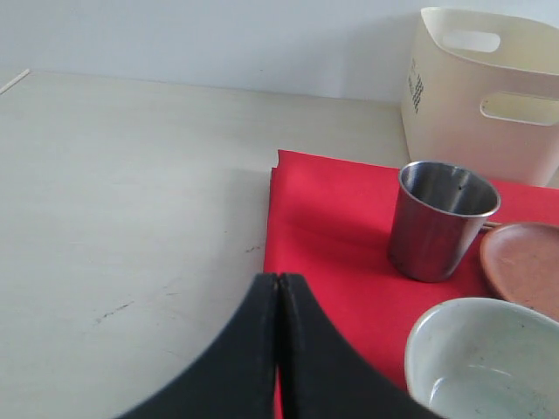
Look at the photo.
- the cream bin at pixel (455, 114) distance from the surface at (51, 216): 409 mm.
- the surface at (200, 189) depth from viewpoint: 452 mm.
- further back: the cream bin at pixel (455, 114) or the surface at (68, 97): The surface at (68, 97).
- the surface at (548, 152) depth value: 450 mm.
